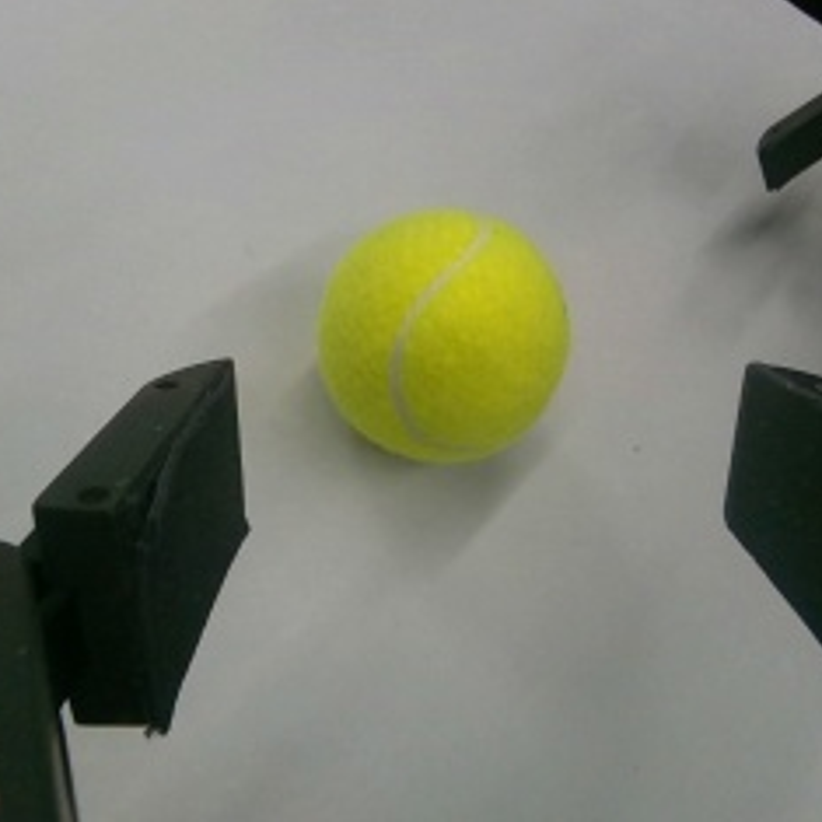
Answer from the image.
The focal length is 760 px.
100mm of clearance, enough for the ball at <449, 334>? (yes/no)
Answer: yes
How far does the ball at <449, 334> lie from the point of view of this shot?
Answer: about 0.173m
